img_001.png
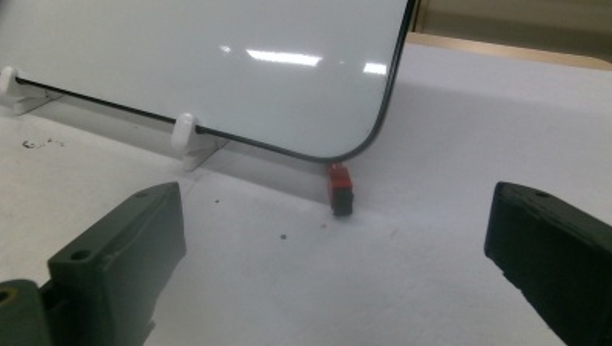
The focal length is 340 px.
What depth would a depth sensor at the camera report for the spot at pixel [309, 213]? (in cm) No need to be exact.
about 19 centimeters

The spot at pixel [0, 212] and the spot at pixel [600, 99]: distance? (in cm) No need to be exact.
about 44 centimeters

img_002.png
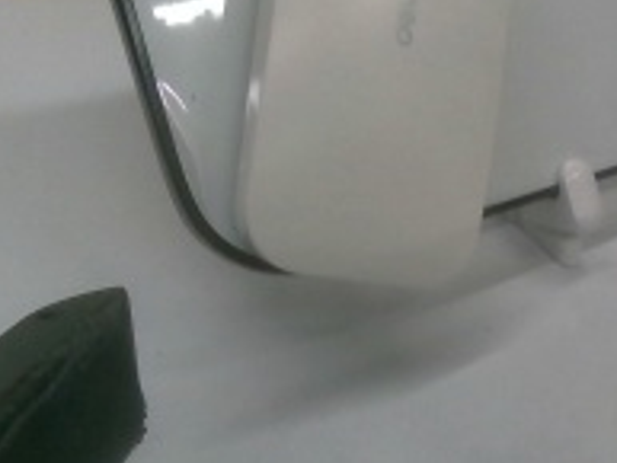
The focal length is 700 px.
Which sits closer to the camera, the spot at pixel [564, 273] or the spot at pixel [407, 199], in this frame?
the spot at pixel [407, 199]

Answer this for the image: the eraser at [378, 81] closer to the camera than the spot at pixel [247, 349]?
yep

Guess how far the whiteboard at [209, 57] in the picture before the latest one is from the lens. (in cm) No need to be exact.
about 20 centimeters

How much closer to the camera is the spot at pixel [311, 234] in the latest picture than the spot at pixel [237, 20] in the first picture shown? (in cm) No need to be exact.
3 centimeters

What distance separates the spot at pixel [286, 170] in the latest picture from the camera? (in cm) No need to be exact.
about 16 centimeters

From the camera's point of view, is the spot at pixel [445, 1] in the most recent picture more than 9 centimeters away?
yep

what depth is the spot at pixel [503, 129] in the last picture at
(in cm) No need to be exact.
about 21 centimeters

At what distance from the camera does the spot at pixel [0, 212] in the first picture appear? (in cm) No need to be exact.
about 18 centimeters

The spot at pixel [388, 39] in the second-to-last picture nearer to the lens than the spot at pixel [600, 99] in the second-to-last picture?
yep

